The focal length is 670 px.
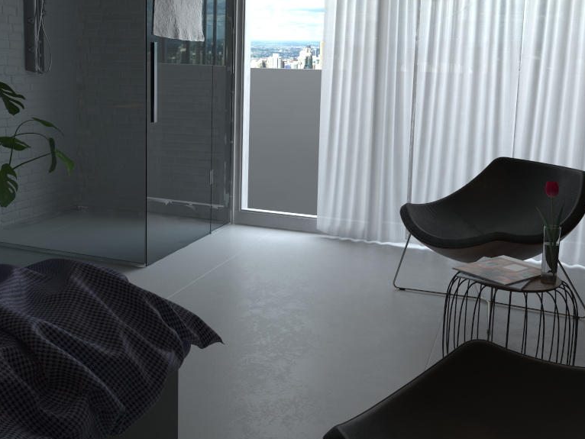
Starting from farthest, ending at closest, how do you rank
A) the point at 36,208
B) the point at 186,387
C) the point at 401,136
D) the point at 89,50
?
the point at 401,136 → the point at 36,208 → the point at 89,50 → the point at 186,387

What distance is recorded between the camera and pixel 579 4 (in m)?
3.85

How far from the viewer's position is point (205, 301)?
335cm

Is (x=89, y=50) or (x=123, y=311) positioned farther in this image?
(x=89, y=50)

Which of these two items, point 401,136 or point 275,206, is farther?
point 275,206

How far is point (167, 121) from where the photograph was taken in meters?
3.88

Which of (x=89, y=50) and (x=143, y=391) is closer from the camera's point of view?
(x=143, y=391)

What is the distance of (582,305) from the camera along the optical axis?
332 centimetres

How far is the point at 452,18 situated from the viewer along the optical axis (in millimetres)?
4070

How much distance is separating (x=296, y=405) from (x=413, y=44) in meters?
2.62

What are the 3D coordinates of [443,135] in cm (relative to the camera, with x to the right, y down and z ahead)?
(94, -53, 424)

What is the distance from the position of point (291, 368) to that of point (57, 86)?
2.21 m

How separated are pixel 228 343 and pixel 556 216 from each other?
171 centimetres

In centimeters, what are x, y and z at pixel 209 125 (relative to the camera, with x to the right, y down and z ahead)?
(-55, -62, 442)

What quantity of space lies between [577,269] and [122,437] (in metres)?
3.19

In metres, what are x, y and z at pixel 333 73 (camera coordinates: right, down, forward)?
(0.27, -0.95, 4.35)

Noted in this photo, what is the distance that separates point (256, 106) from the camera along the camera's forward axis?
4.76m

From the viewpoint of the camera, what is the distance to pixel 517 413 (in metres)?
1.71

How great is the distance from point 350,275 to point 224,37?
6.06 feet

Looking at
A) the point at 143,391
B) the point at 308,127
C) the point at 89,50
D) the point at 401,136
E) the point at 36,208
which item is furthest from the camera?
the point at 308,127

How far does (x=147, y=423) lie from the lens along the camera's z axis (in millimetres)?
1899

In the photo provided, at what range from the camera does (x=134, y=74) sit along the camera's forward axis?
11.9 feet

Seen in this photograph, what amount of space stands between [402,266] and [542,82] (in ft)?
4.51
